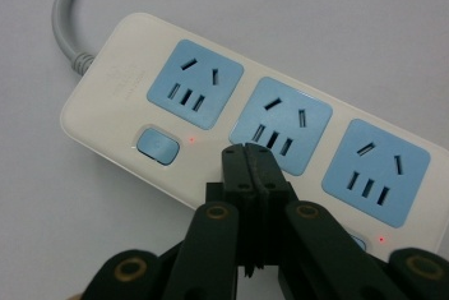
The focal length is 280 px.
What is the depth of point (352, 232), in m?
0.109
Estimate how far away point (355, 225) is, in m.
0.110
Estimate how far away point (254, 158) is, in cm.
9.0
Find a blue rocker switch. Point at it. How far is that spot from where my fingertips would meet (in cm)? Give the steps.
Where the fingertips would meet: at (245, 166), depth ≈ 11.4 cm
Blue rocker switch: at (157, 144), depth ≈ 12.1 cm
Forward = object depth - fingertip depth = 12.1 - 11.4 = 0.7 cm
Right of the fingertips ≈ -3.8 cm
Down from the fingertips ≈ -0.9 cm
Straight-line distance = sqrt(forward^2 + right^2 + down^2) = sqrt(0.7^2 + (-3.8)^2 + (-0.9)^2) = 4.0 cm
